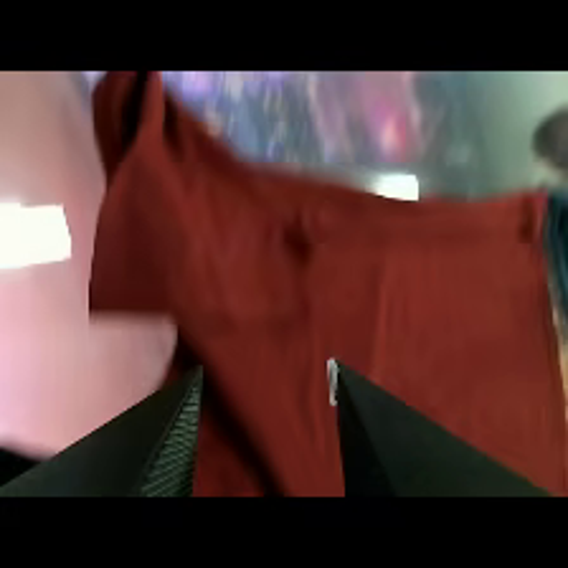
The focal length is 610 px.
The camera sees point x=46, y=128 at a depth of 34.5 cm.
As far as I can tell, point x=39, y=125 is 34.2 cm from the camera.
The straight-line distance between point x=46, y=128 and point x=102, y=366 is 13.9 cm.
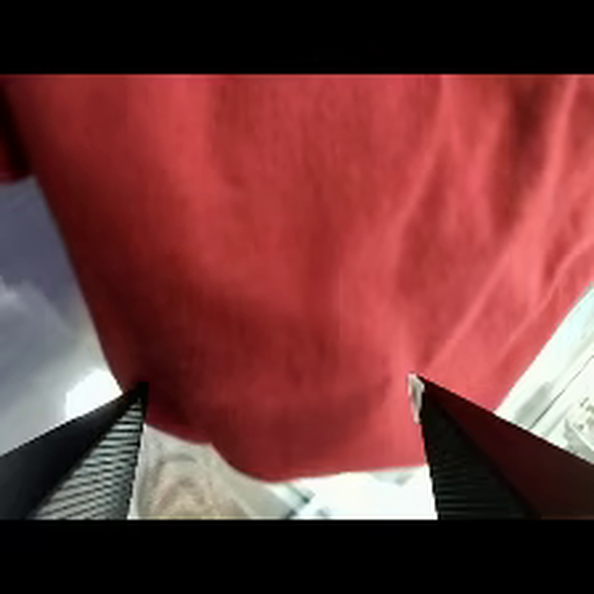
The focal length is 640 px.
The camera sees point x=33, y=263 at a depth of 15.0 cm.
As far as I can tell, point x=75, y=404 is 17.3 cm from the camera.
The straight-line distance between point x=86, y=354 and point x=75, y=404 is 1.5 cm.
